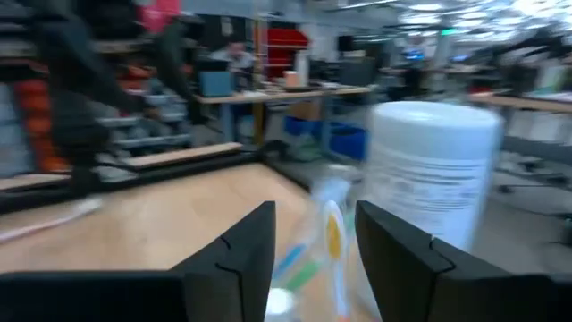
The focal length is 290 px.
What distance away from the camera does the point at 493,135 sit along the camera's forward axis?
0.23 metres

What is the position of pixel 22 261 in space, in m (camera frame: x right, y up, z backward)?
(-0.342, -0.127, -0.372)

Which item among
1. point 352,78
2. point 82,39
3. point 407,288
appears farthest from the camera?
point 352,78

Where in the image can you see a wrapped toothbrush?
(331, 234)

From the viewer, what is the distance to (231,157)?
70.5 cm

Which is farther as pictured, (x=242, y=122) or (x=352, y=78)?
(x=352, y=78)

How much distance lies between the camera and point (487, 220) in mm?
2051

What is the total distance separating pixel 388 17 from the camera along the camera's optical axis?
533.7 centimetres

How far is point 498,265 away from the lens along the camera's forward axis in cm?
161.4

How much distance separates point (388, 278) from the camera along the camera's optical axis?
0.08 meters

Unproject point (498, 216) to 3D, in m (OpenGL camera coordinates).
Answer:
(1.556, -0.390, -2.119)

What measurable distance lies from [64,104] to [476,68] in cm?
587.4

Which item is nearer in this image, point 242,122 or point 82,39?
point 82,39

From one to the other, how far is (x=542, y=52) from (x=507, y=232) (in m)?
1.52

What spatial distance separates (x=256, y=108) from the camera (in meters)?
2.71

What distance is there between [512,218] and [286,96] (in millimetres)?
1942

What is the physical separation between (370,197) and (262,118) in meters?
2.56

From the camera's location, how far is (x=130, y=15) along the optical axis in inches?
10.42
